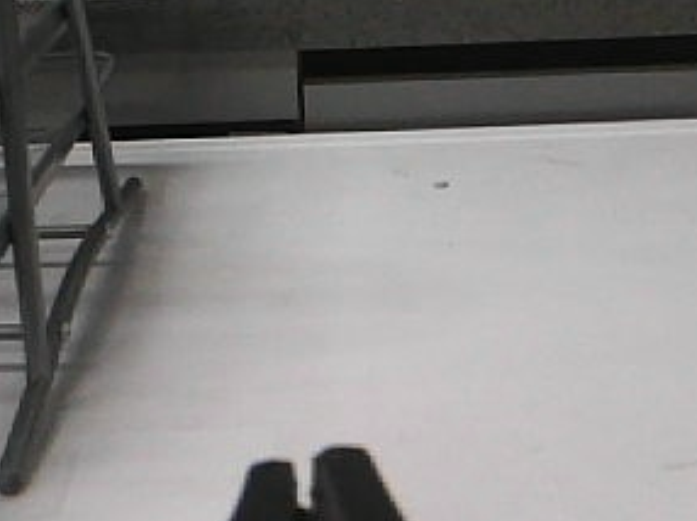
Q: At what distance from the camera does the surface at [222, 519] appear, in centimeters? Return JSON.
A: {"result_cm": 42.5}
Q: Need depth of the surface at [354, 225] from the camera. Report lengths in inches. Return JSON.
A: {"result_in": 25.1}
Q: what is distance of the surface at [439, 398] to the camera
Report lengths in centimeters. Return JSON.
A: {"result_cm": 48.9}
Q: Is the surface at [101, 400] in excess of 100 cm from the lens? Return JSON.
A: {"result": false}
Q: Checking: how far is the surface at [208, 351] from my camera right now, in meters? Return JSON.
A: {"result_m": 0.527}
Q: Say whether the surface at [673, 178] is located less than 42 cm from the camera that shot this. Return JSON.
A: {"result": false}
